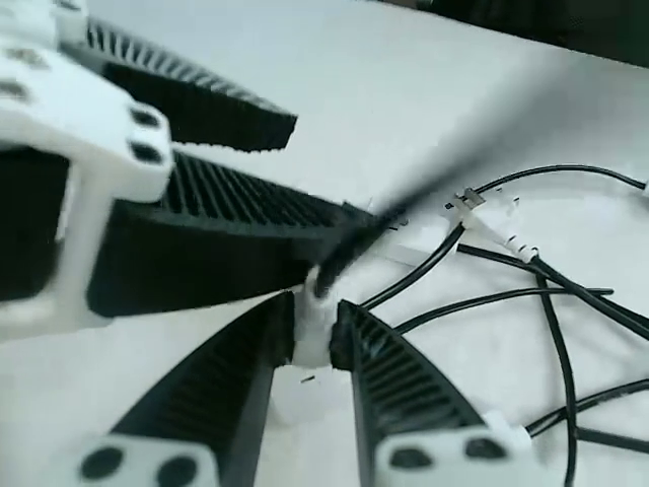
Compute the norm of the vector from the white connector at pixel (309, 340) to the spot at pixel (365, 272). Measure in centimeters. 14.1
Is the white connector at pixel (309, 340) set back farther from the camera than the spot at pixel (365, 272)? No.
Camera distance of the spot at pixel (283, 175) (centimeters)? 31.3
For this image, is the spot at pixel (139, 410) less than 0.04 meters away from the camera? No.
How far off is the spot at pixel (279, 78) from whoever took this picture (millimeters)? 384
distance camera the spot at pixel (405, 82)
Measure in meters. 0.371
